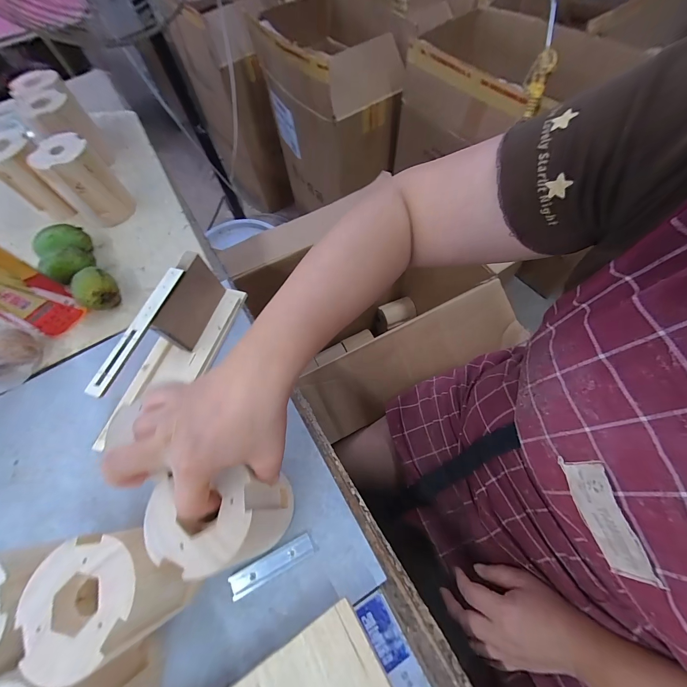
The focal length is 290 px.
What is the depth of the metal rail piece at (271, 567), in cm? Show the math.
Edges: (231, 589), (312, 541)
Real span ~ 8.8 cm
Span in pixels = sqrt((312 - 231)**2 + (589 - 541)**2) = 94 px
Distance from the camera = focal length * real span / span in pixels = 290 * 8.8 / 94 = 27.1 cm
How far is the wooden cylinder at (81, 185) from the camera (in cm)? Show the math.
Edges: (44, 139), (124, 222)
Real span ~ 17.7 cm
Span in pixels = sqrt((124 - 44)**2 + (222 - 139)**2) = 115 px
Distance from the camera = focal length * real span / span in pixels = 290 * 17.7 / 115 = 44.6 cm
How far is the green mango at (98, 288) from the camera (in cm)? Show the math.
Edges: (69, 288), (119, 288)
Real span ~ 6.7 cm
Span in pixels = 119 - 69 = 50 px
Distance from the camera = focal length * real span / span in pixels = 290 * 6.7 / 50 = 38.9 cm
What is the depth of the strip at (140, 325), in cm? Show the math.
Edges: (181, 268), (91, 396)
Real span ~ 15.9 cm
Span in pixels = sqrt((181 - 91)**2 + (396 - 268)**2) = 156 px
Distance from the camera = focal length * real span / span in pixels = 290 * 15.9 / 156 = 29.6 cm
